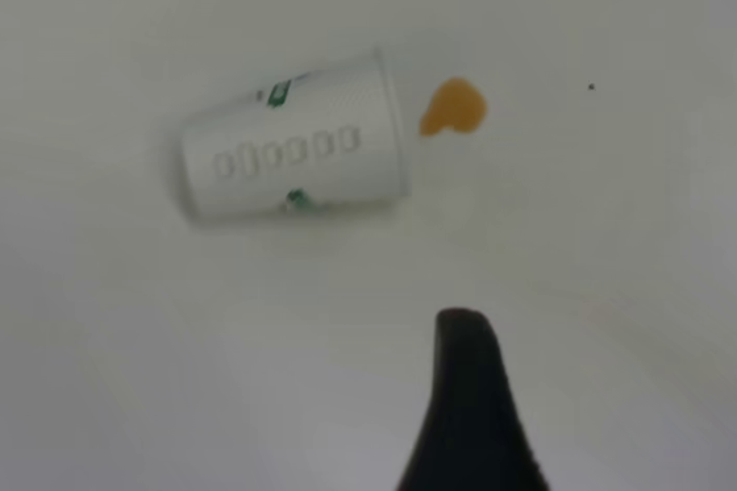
Q1. How long is the cup physically?
A: 124 mm
B: 277 mm
C: 82 mm
D: 185 mm
A1. A

Q2. Determine whether the cup is wider than 110 mm.
A: Yes
B: No
A2. B

Q3. Tell me the distance from the viewpoint to the stain at pixel x=457, y=108.
A: 287 mm
B: 153 mm
C: 541 mm
A3. C

